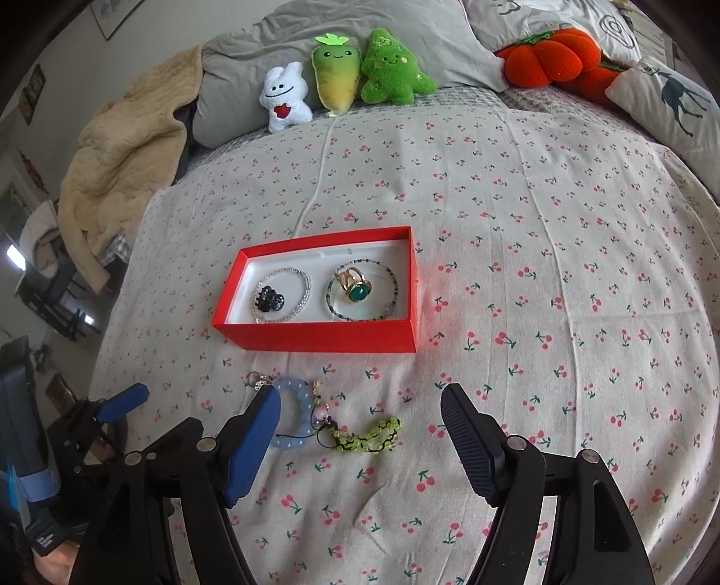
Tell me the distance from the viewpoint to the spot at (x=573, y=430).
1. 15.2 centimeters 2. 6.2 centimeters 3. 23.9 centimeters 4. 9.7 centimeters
1
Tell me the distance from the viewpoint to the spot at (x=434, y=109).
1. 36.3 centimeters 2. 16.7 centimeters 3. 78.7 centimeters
1
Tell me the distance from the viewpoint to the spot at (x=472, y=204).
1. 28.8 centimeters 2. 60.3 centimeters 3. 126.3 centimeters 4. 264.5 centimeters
1
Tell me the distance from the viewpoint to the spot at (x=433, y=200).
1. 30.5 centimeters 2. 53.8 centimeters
1
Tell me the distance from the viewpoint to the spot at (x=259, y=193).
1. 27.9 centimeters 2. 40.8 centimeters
2
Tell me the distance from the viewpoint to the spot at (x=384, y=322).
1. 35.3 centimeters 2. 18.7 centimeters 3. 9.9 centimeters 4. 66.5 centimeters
2
